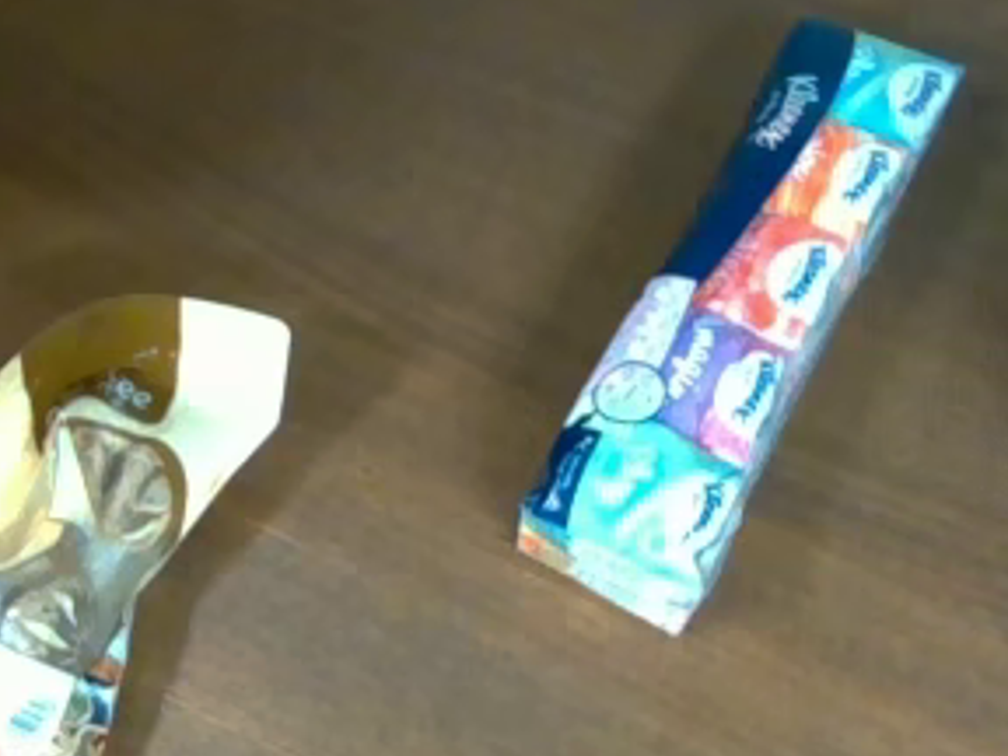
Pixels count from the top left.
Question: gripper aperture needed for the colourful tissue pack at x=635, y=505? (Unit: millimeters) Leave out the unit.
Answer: 66

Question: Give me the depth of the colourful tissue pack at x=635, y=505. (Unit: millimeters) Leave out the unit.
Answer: 399

